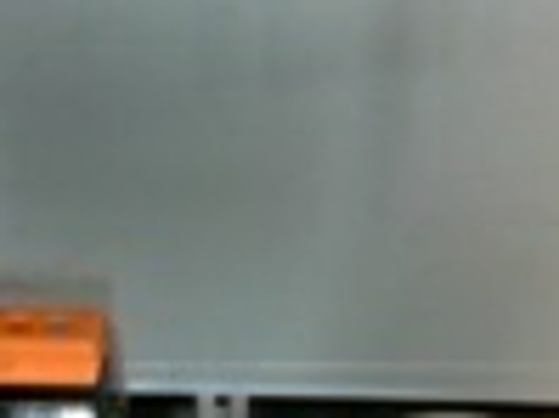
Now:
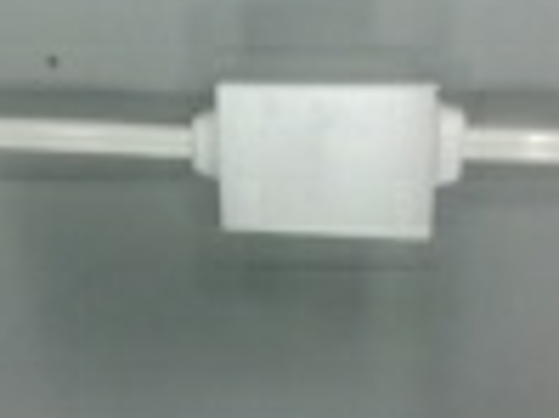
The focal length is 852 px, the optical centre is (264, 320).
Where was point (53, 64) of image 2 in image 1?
out of view
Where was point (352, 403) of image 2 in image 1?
[350, 180]
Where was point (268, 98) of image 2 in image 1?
out of view
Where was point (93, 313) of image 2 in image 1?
[78, 75]
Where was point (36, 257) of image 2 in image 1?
[14, 6]
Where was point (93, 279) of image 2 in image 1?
[77, 35]
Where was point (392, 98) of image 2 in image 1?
out of view
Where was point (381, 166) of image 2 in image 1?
out of view
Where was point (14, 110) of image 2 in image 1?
out of view
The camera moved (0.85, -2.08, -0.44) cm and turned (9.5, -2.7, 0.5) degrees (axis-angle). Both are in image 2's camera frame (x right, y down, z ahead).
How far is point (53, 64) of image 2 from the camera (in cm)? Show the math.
Match in image 1: out of view, so can't triangulate
Depth ≈ 19.3 cm
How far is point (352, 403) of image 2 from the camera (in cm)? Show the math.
Match in image 1: (350, 180)
Lens distortion: small
With the camera's turn undone = (350, 180) rotated by (-9.5, 2.7, -0.5) degrees = (389, 321)
Parallax in y = 321 − 403 = -82 px
Pixels from centre = 321 − 320 = 1 px
Depth = (focal length × move down − pixels from centre × move ahead) / parallax = (852 × (-2.08) − 1 × (-0.44)) / (-82) = (-1772.16 − (-0.44)) / (-82) = -1771.72 / (-82) = 21.6 cm
